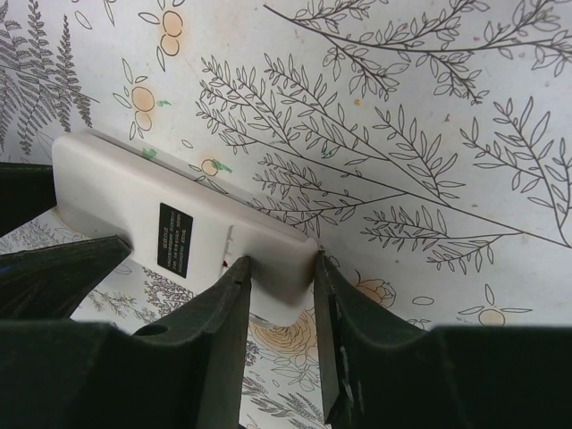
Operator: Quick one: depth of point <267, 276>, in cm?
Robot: 15.2 cm from the camera.
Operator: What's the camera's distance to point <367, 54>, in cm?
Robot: Around 11.4 cm.
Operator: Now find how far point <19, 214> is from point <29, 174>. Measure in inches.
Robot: I get 1.0 in.
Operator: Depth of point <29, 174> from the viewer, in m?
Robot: It's about 0.173 m away.
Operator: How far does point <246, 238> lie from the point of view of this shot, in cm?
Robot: About 14.8 cm.
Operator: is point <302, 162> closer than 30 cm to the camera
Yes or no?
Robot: Yes.
